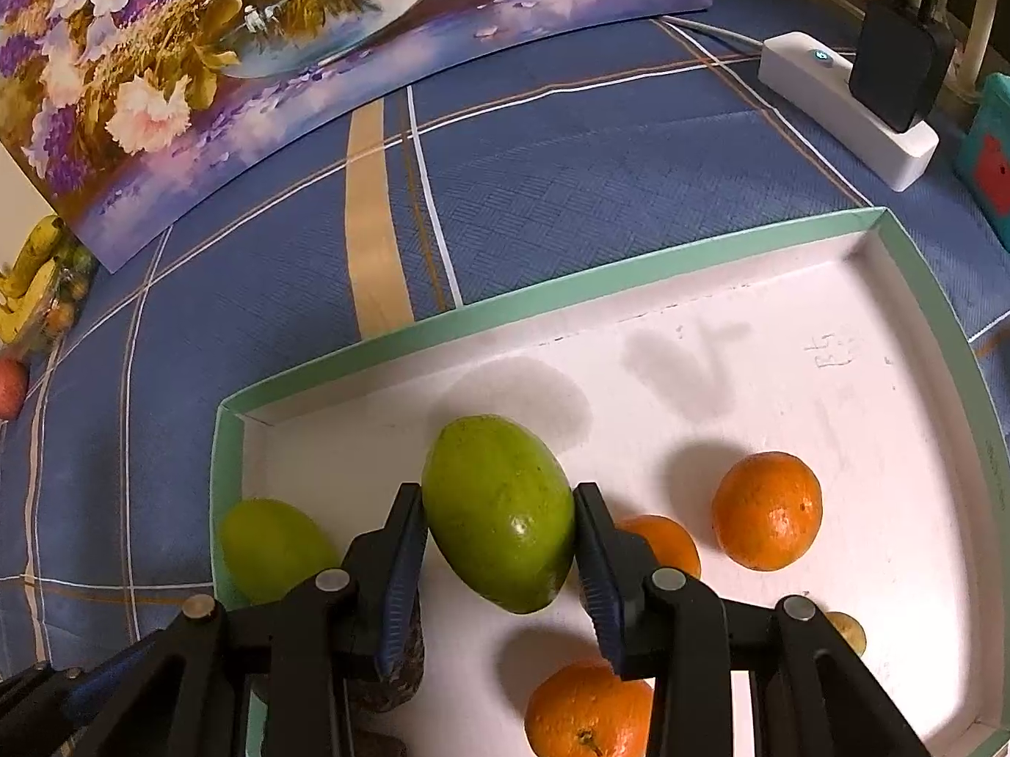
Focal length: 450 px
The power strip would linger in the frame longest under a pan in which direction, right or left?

Right

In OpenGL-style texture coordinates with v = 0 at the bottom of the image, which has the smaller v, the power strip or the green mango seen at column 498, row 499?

The green mango

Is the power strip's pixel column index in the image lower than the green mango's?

No

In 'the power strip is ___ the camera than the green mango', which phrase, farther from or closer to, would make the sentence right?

Farther from

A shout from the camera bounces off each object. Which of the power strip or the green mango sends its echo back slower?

The power strip

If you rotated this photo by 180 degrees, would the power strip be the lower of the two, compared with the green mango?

Yes

